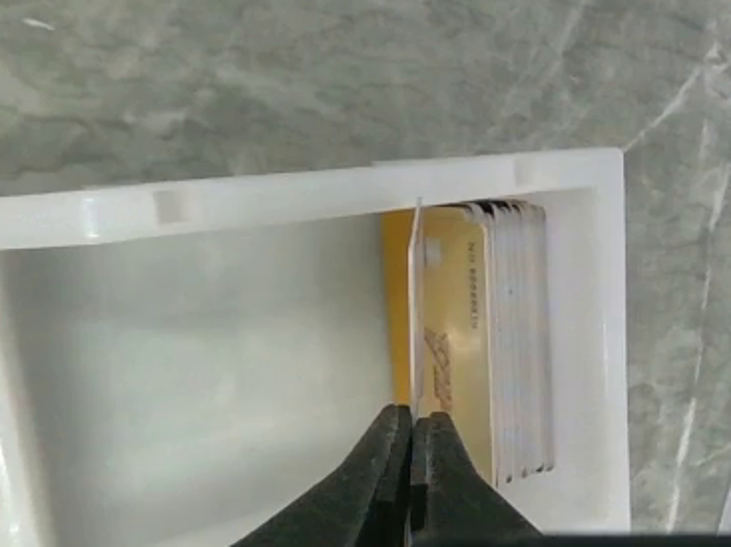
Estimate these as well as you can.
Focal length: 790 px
Q: Which is nearer in depth, the spot at pixel [662, 287] or the spot at pixel [395, 504]?
A: The spot at pixel [395, 504].
Q: Which lies at a shorter distance from the camera: the spot at pixel [684, 484] or the spot at pixel [355, 72]?
A: Closer: the spot at pixel [355, 72]
Q: Based on this photo, what's the distance between the spot at pixel [437, 124] and the spot at pixel [423, 80]?
A: Around 16 mm, point to point.
Q: Give me the direct distance from the spot at pixel [88, 390] to the spot at pixel [662, 287].
A: Roughly 236 mm.
Q: Say which is nearer to the lens: the spot at pixel [88, 390] or the spot at pixel [423, 80].
A: It looks like the spot at pixel [88, 390] is nearer.
Q: How much distance separates the camera from the spot at pixel [437, 124]?
A: The spot at pixel [437, 124] sits about 279 mm away.
Q: The spot at pixel [395, 504] to the spot at pixel [355, 72], how far?
A: It's about 192 mm.
